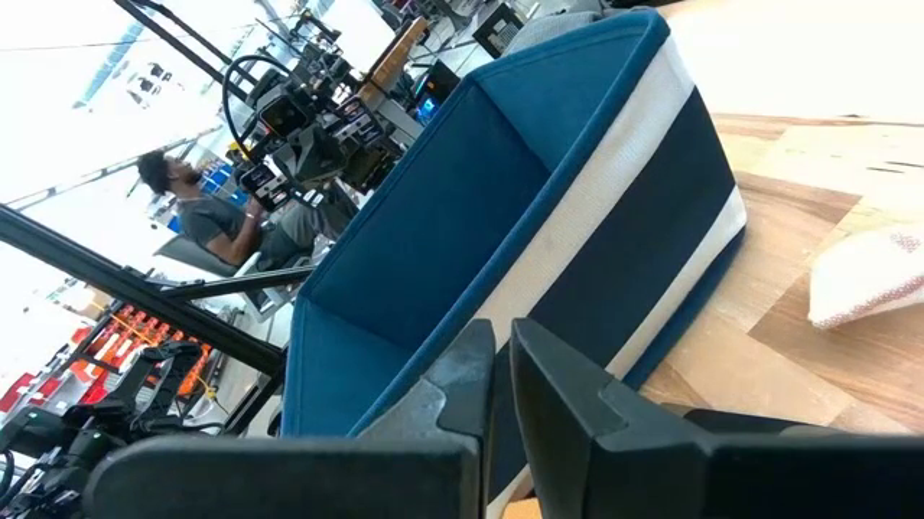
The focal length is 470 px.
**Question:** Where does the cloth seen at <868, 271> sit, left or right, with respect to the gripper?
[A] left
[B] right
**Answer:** [B] right

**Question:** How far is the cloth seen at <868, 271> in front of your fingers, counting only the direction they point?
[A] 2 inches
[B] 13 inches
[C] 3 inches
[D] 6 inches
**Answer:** [C] 3 inches

